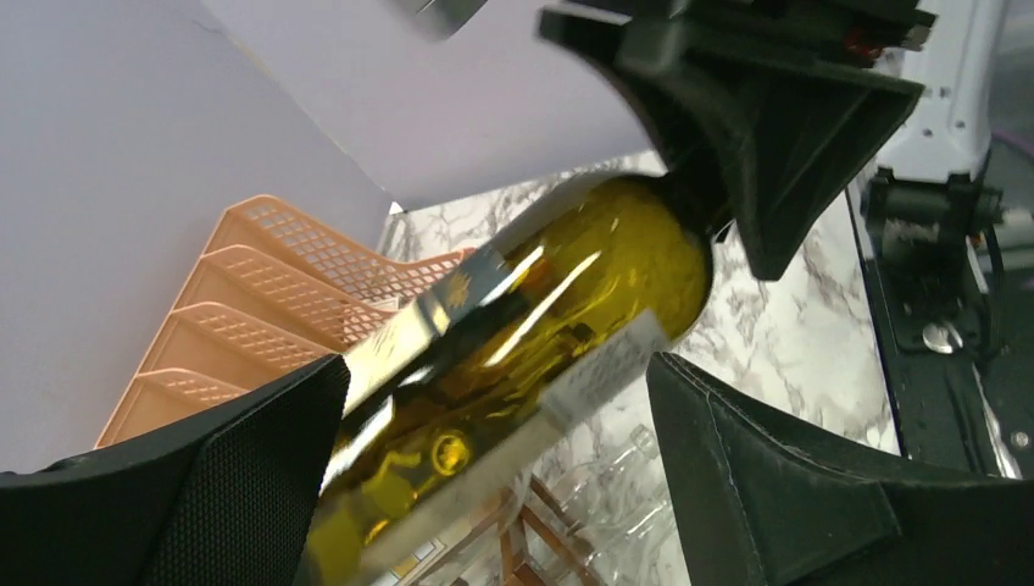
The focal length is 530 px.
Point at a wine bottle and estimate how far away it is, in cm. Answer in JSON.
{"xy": [526, 338], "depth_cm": 17.2}
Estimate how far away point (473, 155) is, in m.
0.900
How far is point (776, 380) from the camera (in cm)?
51.9
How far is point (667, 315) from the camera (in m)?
0.179
